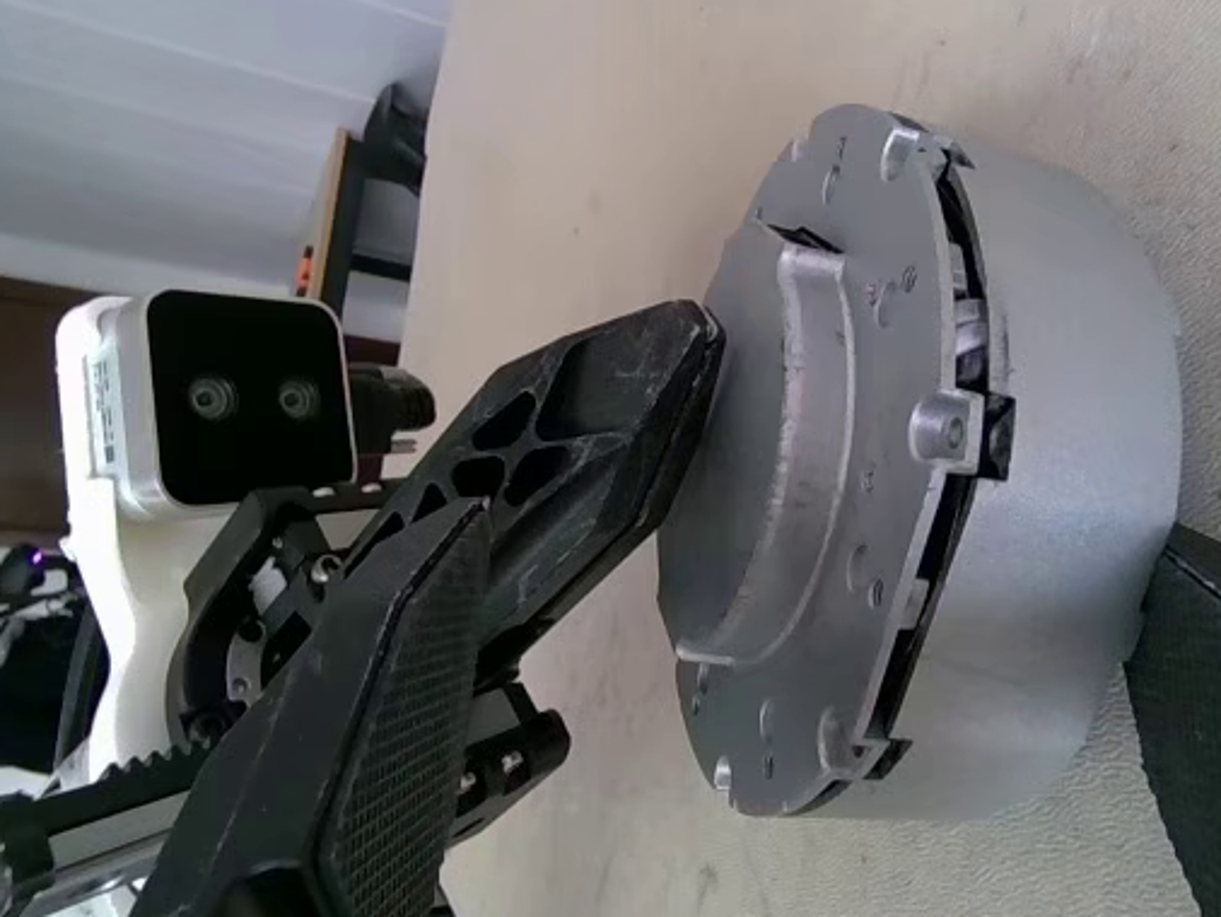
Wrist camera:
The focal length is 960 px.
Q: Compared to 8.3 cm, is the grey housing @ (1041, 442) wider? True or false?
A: False
